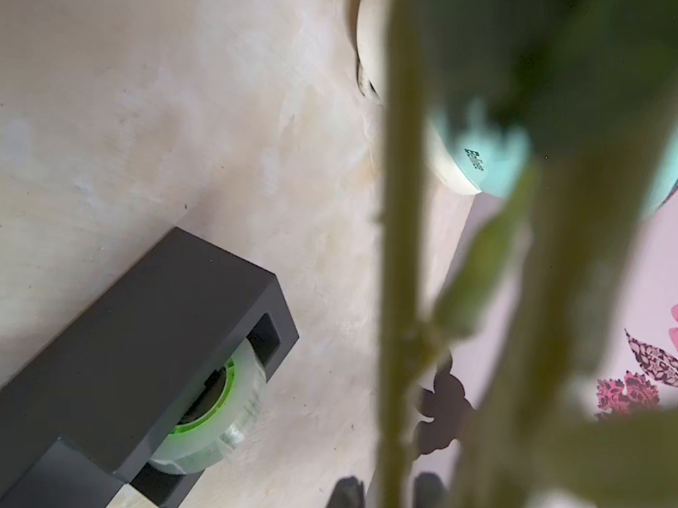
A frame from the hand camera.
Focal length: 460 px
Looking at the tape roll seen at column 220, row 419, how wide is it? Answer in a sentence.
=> A grasp on the tape roll seen at column 220, row 419 requires a jaw opening of about 0.021 m.
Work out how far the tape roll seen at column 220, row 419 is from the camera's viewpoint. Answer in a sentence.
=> From the viewpoint of this photo, the tape roll seen at column 220, row 419 is 0.159 m away.
